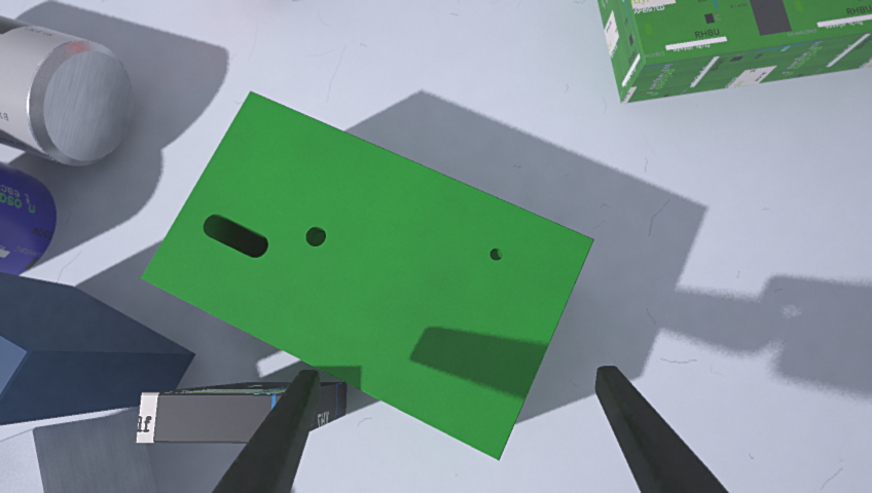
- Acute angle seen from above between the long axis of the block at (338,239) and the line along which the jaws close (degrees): 26
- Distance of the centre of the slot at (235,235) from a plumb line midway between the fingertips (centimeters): 11
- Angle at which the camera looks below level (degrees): 77
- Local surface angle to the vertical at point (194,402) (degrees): 90
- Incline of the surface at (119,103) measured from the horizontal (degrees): 90
